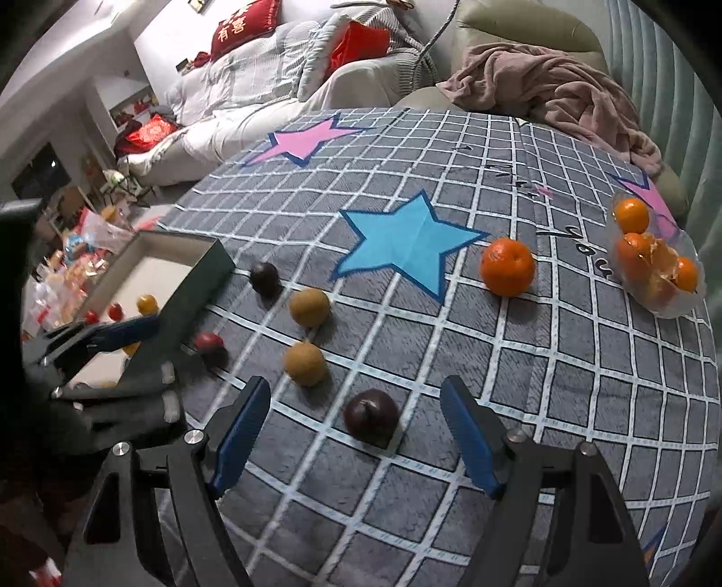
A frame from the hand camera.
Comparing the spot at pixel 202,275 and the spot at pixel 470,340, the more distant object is the spot at pixel 202,275.
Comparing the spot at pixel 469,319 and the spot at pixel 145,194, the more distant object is the spot at pixel 145,194.
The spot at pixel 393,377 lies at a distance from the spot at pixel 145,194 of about 3.33 m.
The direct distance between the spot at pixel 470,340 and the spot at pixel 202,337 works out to 0.18 m.
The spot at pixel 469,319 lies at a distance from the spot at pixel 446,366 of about 0.04 m.
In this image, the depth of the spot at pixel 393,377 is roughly 0.16 m.
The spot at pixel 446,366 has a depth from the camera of 0.15 m.
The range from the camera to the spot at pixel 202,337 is 0.18 m.
